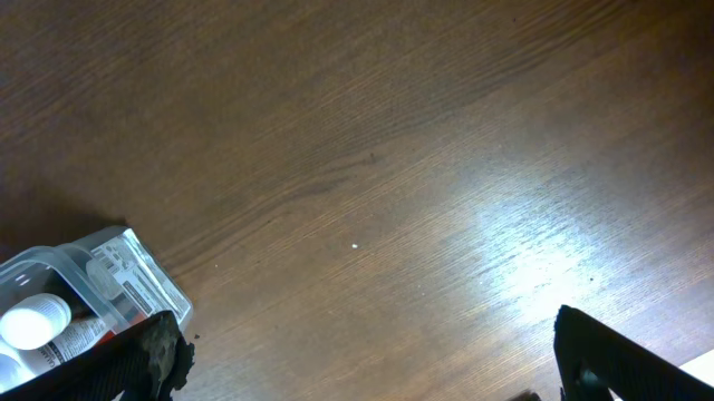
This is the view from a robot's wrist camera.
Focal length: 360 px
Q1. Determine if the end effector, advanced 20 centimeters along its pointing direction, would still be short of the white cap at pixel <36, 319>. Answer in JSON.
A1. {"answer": false}

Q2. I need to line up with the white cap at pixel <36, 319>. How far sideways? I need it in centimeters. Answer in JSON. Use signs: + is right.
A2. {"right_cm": -19.6}

